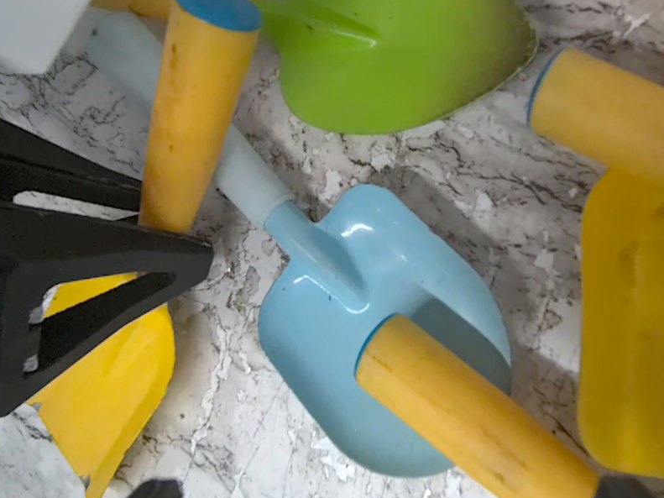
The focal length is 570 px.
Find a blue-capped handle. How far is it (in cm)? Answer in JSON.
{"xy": [194, 108], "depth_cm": 16.2}
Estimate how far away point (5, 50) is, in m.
0.110
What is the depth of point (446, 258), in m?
0.183
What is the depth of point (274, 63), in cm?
22.9
